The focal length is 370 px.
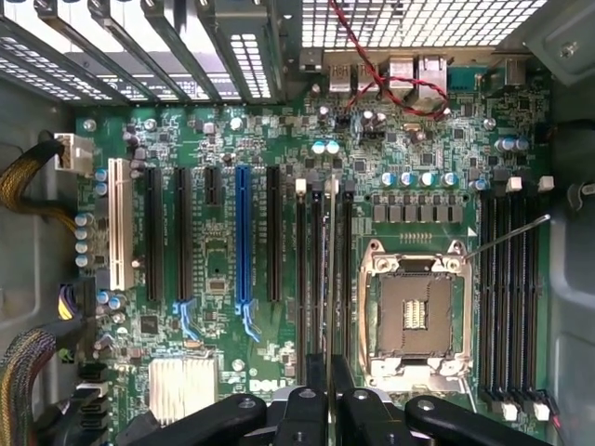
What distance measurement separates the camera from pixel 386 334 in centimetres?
24.9

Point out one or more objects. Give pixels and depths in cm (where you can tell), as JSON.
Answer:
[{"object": "CPU socket", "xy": [414, 311], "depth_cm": 24.9}, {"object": "ram", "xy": [327, 280]}]

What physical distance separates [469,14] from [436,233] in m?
0.131

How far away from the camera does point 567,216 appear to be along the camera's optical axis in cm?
23.5

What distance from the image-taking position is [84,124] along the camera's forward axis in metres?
0.246

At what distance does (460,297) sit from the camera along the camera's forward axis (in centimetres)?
24.9

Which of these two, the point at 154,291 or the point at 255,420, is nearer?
the point at 255,420

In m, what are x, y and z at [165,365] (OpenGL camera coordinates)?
(-0.087, -0.092, -0.243)

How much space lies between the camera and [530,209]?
0.244 metres

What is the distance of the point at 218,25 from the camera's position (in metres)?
0.143

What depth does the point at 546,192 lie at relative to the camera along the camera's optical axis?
0.238 meters

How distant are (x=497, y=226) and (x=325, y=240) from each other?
11.6 cm

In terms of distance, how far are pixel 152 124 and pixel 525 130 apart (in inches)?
9.96

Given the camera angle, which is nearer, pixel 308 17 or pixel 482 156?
pixel 308 17

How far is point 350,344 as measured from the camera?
0.250m

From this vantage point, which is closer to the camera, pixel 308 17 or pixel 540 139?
pixel 308 17

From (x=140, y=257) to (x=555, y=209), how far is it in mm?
282

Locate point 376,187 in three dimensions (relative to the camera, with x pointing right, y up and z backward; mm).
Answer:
(54, 27, -248)
